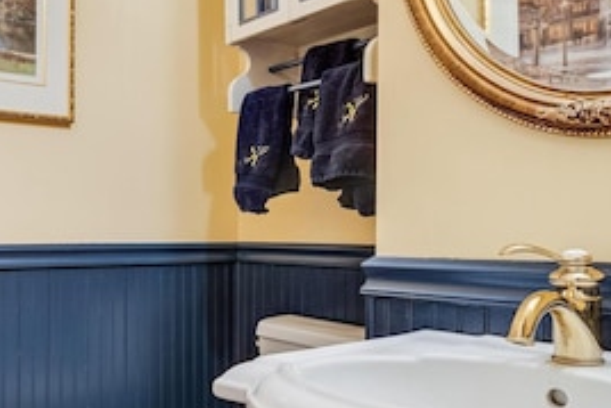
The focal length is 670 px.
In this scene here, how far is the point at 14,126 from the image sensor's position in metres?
1.65

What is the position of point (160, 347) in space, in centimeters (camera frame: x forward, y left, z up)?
(194, 44, -43)

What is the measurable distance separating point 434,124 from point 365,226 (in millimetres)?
634

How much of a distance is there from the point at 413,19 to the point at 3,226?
1.09m

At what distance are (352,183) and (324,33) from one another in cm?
48

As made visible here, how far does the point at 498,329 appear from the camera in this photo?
3.63ft

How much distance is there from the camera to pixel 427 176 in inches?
48.0

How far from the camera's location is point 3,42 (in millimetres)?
1616

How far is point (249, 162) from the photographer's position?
1.80 metres

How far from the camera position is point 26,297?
1654 mm

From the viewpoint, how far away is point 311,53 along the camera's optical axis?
1729mm

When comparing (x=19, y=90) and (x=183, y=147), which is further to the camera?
(x=183, y=147)

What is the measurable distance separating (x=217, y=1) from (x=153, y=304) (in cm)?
97

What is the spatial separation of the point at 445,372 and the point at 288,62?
1.16m

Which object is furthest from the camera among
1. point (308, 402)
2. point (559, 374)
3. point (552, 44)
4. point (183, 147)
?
point (183, 147)

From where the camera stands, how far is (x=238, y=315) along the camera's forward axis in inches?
84.2

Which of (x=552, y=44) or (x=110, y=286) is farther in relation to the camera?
(x=110, y=286)

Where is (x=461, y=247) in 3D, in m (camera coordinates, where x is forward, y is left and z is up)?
(1.17, -0.24, -0.07)

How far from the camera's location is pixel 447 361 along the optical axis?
967 mm

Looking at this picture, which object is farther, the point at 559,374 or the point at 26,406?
the point at 26,406

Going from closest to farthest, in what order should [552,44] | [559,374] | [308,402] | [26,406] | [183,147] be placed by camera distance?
1. [308,402]
2. [559,374]
3. [552,44]
4. [26,406]
5. [183,147]

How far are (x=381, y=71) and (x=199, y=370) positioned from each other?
1.16 m

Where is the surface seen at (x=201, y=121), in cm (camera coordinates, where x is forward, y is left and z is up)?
(209, 33, 26)
